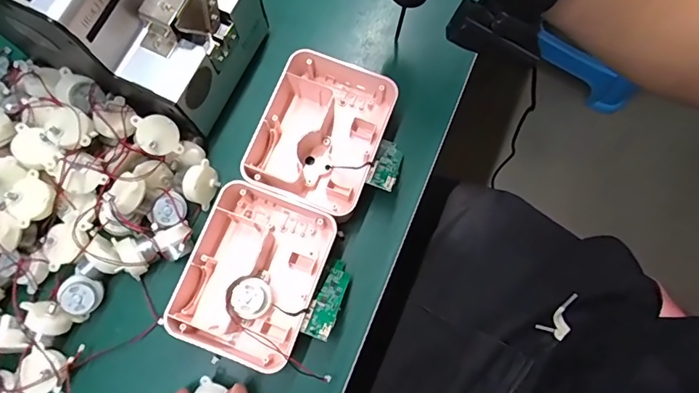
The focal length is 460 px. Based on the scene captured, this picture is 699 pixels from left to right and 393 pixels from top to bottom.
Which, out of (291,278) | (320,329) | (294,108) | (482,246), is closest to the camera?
(320,329)

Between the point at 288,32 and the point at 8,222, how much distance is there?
0.283m

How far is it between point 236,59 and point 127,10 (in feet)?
0.295

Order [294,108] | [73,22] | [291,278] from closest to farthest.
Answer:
[73,22], [291,278], [294,108]

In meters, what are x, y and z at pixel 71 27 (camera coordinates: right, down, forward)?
(-0.177, -0.108, 0.291)

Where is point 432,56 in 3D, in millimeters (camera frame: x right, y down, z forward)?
(82, -139, 453)

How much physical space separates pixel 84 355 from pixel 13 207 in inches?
5.06

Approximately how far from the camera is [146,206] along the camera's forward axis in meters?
0.367

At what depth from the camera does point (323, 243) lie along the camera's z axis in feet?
1.288

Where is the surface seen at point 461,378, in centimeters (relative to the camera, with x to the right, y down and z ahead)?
(11.1, 18.0, 45.2)

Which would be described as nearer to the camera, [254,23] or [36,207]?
[36,207]

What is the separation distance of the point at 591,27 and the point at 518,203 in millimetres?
294

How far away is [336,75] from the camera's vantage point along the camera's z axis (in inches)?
16.39

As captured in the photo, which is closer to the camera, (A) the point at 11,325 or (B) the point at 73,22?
(B) the point at 73,22

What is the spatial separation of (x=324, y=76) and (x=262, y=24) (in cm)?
7.2

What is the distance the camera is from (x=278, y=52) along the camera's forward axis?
1.430 feet

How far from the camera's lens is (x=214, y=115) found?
404 millimetres

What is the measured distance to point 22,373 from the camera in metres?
0.344

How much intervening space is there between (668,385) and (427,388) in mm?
209

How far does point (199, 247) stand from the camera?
14.33 inches

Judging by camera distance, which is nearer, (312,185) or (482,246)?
(312,185)

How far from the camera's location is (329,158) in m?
0.407

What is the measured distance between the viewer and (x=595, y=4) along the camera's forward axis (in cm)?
31.8
